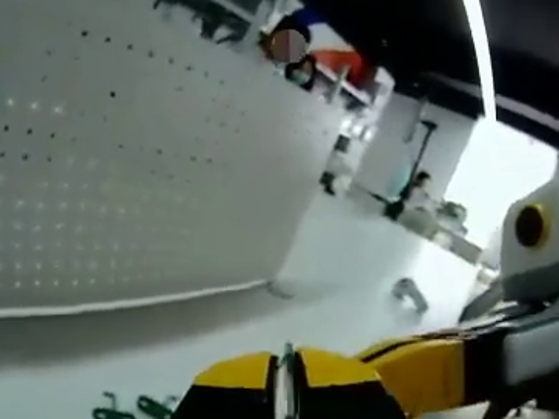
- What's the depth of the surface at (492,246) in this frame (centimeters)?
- 448.2 centimeters
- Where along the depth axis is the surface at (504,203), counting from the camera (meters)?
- 4.437 meters
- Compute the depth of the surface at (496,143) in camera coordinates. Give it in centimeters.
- 456.9 centimeters
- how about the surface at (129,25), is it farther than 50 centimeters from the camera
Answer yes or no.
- no
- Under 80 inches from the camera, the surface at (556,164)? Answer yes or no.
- no
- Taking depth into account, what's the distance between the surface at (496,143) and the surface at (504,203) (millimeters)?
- 1027 millimeters
